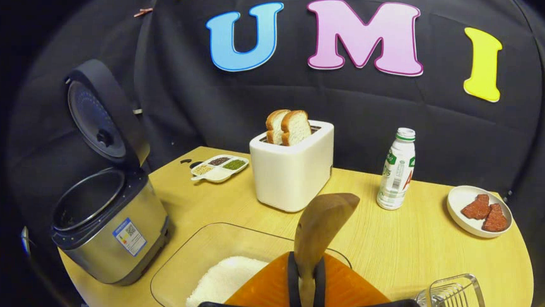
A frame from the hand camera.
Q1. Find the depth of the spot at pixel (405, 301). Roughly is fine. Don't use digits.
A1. forty-seven millimetres

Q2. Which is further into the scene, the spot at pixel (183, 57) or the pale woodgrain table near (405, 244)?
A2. the spot at pixel (183, 57)

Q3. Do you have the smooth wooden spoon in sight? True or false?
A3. true

